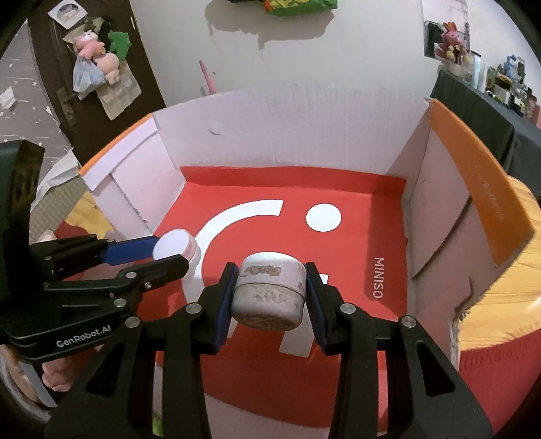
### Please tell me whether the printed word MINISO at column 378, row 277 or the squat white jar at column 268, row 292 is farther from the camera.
printed word MINISO

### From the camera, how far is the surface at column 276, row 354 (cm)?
11.6

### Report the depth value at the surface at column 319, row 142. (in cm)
16.7

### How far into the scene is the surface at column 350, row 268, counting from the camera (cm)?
14.9

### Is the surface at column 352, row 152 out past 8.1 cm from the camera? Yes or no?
Yes

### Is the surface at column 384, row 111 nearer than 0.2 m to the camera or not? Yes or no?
Yes

